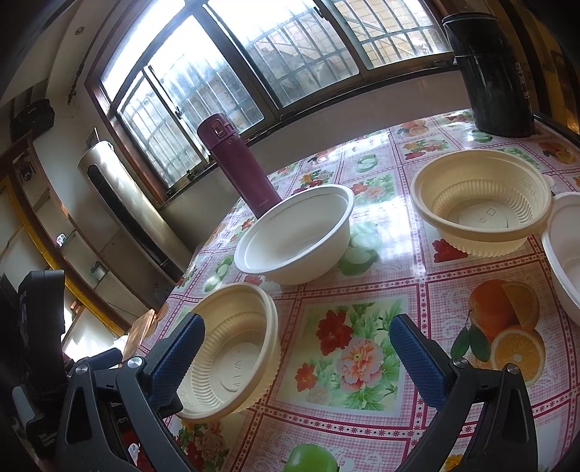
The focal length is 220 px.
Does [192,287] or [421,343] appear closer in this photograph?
[421,343]

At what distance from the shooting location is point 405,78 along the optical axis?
2.516ft

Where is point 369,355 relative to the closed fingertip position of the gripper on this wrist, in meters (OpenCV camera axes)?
(0.053, 0.041, 0.016)

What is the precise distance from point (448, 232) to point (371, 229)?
122 mm

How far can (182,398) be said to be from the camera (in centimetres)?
15.1

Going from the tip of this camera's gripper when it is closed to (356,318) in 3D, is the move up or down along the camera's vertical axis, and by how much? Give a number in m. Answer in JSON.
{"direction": "down", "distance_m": 0.021}

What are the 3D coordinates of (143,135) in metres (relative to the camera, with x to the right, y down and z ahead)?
(-1.436, -1.075, 1.529)

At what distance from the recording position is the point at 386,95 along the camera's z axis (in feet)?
2.817

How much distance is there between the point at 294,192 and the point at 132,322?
1.996 meters

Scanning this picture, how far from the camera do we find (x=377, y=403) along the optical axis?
115mm

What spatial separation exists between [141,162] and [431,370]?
2.296 m

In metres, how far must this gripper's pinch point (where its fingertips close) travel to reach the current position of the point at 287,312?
0.098

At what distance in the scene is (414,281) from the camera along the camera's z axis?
0.170 meters

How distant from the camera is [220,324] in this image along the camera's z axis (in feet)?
0.777

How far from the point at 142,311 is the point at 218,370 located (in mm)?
1977

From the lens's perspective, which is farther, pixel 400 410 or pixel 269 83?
pixel 269 83

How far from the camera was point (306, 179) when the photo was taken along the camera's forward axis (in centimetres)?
49.3

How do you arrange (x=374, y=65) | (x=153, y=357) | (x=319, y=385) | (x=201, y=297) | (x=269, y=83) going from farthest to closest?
1. (x=269, y=83)
2. (x=374, y=65)
3. (x=201, y=297)
4. (x=319, y=385)
5. (x=153, y=357)

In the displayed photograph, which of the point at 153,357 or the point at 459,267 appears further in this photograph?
the point at 459,267

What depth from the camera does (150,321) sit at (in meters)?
1.093

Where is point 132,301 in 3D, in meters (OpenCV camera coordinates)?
(-1.455, 0.459, 1.546)

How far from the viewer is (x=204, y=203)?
166.8 cm

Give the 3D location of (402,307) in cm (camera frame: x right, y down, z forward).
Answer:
(8.5, 4.6, 15.9)

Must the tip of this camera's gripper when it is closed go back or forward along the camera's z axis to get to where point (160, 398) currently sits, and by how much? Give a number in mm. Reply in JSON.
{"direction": "back", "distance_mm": 70}

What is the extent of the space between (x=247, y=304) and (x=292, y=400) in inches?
4.25

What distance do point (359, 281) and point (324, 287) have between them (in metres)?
0.036

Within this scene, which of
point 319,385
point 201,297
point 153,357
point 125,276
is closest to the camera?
point 153,357
